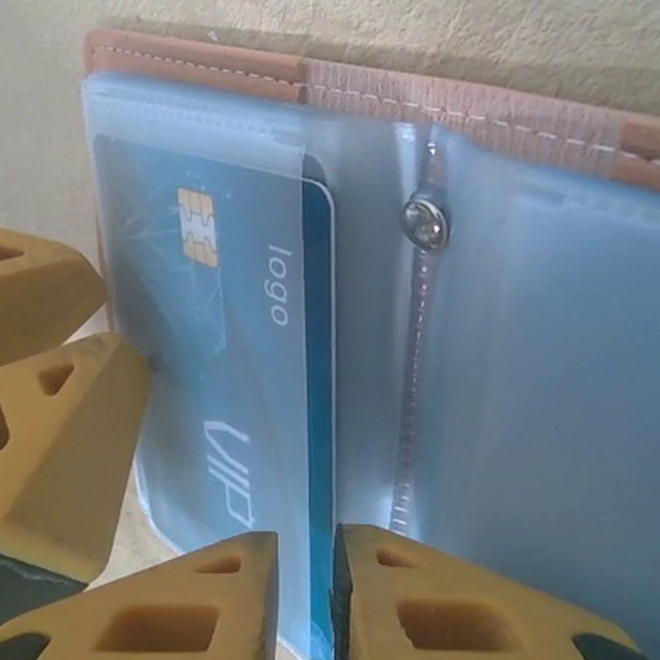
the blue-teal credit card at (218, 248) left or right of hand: left
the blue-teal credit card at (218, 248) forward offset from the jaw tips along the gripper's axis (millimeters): 23
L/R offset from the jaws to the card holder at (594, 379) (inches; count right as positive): 1.1
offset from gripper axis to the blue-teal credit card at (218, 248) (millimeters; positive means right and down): -14, -37
